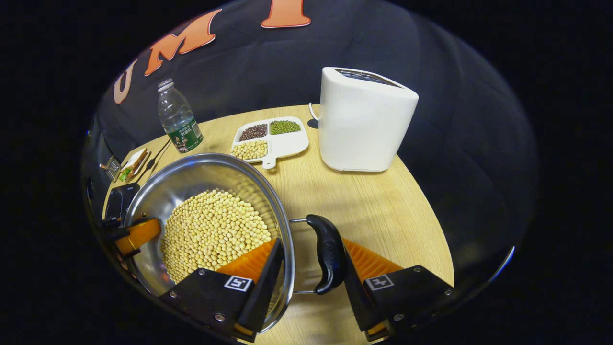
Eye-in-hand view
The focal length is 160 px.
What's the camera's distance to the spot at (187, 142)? About 18.8 centimetres from the camera.
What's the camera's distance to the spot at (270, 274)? About 9.0 centimetres from the camera.
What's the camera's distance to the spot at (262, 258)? About 10.2 centimetres from the camera.
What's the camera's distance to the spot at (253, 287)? About 6.5 centimetres from the camera.
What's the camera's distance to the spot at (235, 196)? About 19.3 centimetres from the camera.
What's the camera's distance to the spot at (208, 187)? About 19.7 centimetres from the camera.
